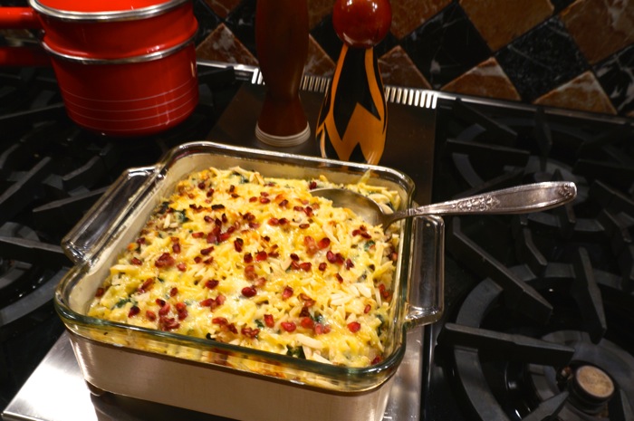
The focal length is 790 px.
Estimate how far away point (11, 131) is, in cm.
78.9
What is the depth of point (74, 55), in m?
0.702
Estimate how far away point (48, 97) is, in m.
0.843
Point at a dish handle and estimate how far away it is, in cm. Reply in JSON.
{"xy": [426, 272], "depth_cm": 58.3}
